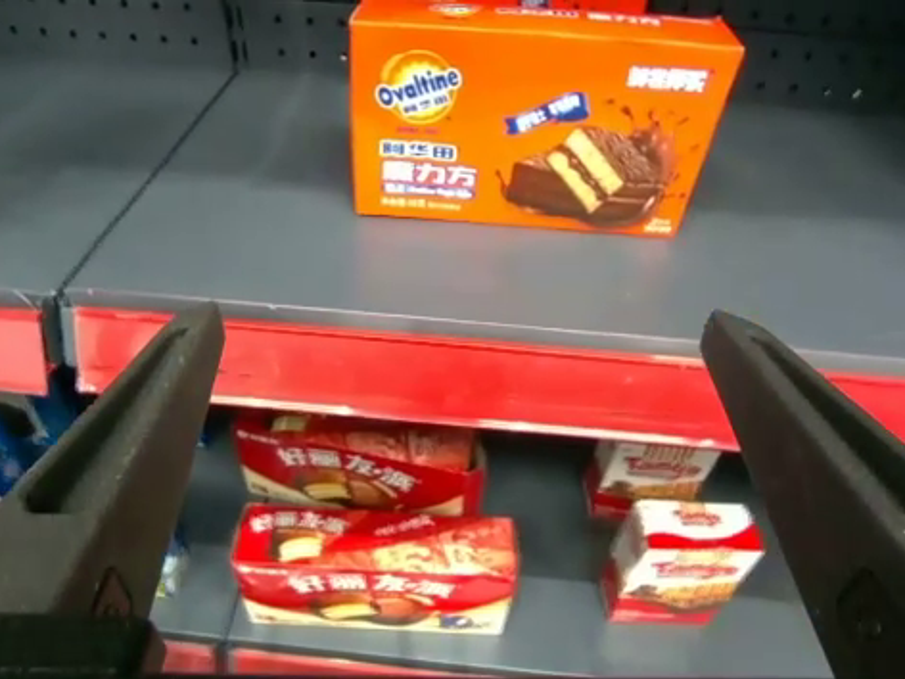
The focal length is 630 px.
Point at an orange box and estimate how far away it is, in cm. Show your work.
Position in the image: (537, 112)
Edge pixels: (351, 101), (714, 128)
Span in the image = sqrt((714 - 351)^2 + (128 - 101)^2) = 364 px
Physical span ≈ 17.6 cm
Distance from the camera = focal length * physical span / span in the image = 630 * 17.6 / 364 = 30.5 cm
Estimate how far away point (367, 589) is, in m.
0.531
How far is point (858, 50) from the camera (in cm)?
47.7
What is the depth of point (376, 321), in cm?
29.1
